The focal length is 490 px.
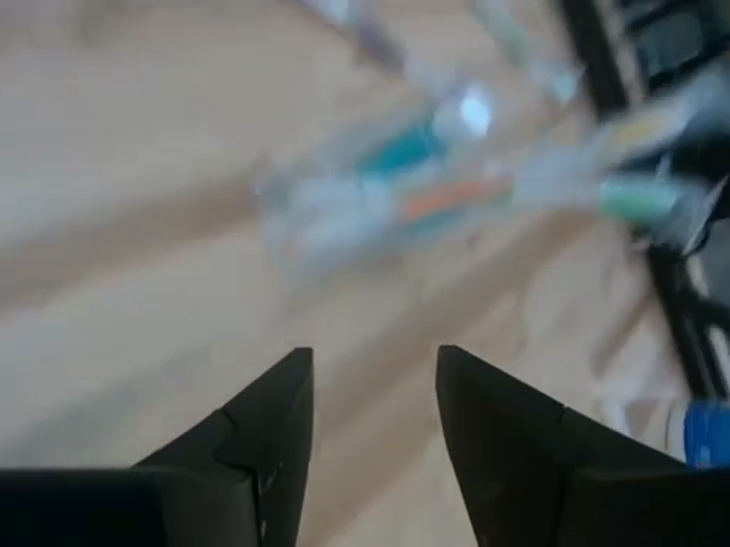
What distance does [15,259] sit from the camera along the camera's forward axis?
7.40 inches

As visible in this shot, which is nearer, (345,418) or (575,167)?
(575,167)

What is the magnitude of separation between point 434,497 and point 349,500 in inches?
2.82

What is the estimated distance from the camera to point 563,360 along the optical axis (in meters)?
0.454

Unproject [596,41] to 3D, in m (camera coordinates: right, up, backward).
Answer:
(0.274, 0.275, -0.600)

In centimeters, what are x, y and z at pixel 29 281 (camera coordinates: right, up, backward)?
(-13.5, -0.3, -19.0)

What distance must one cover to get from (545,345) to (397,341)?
0.181 m

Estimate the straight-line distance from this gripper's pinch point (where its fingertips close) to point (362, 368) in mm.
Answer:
191

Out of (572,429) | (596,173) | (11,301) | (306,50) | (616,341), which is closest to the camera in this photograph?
(572,429)

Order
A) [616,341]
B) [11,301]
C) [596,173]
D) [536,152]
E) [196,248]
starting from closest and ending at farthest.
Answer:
[11,301] → [596,173] → [196,248] → [536,152] → [616,341]

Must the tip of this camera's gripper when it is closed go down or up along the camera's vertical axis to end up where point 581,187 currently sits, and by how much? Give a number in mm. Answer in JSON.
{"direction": "up", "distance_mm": 57}

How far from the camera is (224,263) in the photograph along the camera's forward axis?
249mm

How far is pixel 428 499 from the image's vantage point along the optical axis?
315mm

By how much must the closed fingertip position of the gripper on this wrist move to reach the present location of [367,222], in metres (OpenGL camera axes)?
(-0.003, 0.045, -0.130)

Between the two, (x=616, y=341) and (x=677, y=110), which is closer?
(x=677, y=110)

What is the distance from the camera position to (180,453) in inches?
2.36

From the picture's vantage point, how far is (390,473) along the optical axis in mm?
298

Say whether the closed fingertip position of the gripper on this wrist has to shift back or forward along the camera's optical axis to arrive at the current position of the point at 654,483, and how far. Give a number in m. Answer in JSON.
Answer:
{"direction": "back", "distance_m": 0.063}

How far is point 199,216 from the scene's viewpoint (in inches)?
9.62

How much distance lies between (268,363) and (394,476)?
0.112 meters

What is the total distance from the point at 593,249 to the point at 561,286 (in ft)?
0.291

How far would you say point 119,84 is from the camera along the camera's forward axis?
0.749 feet

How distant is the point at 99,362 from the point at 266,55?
7.77 inches

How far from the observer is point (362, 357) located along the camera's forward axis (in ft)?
0.981

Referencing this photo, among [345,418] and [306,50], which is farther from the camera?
[306,50]

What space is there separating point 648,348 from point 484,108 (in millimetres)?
460

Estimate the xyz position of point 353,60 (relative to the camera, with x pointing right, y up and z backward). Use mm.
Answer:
(-8, 147, -340)
